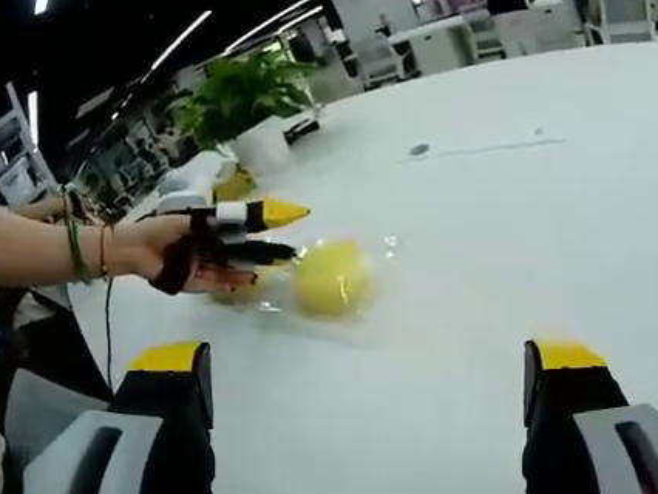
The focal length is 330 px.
If I'm looking through this camera, how far away is the point at x=484, y=13? Answer in meters.
Answer:
2.06 m.
Looking at this photo, what's the depth of the point at x=175, y=54? Answer in meters.
Answer:
4.62 m.
Quick check: how far is the point at x=277, y=473 from the point at x=484, y=13? Answer in meters.
Answer:
3.17 m.
What distance separates the point at x=388, y=201 from the point at x=150, y=74? Answer in meters.
Answer:
6.13 m.
What's the camera's distance to the point at x=491, y=13? Answer in meters.
Answer:
1.93 m.
What distance is there between the point at x=175, y=54 and the point at x=255, y=196? Answer in meters.
Answer:
5.68 m.
Camera distance of the point at x=150, y=74? Answer in meters.
Answer:
4.66 m.
Given the point at x=388, y=201 and the point at x=255, y=196, return the one closer to the camera.
Answer:
The point at x=388, y=201.
